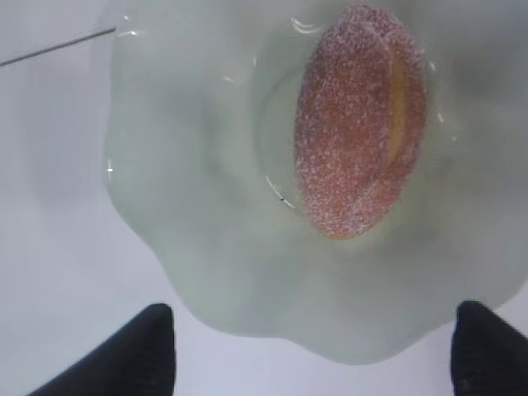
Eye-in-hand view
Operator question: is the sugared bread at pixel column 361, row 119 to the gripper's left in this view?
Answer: No
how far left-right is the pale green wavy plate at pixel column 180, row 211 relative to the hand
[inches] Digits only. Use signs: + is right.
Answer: -2.5
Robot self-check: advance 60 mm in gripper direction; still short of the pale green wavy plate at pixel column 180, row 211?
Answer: Yes
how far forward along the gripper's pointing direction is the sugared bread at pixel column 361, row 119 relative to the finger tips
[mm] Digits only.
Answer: 118
